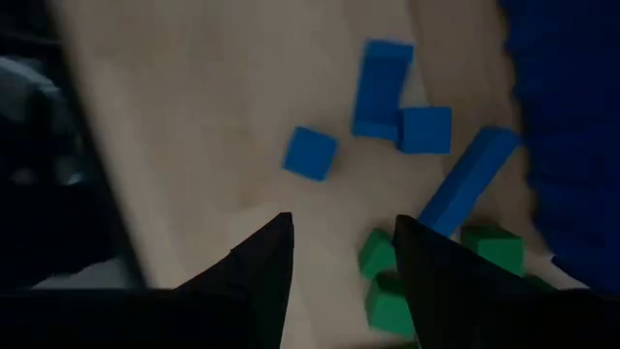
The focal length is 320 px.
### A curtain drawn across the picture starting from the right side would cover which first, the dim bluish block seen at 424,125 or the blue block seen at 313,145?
the dim bluish block

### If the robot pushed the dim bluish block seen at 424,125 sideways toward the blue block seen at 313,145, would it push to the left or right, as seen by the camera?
left

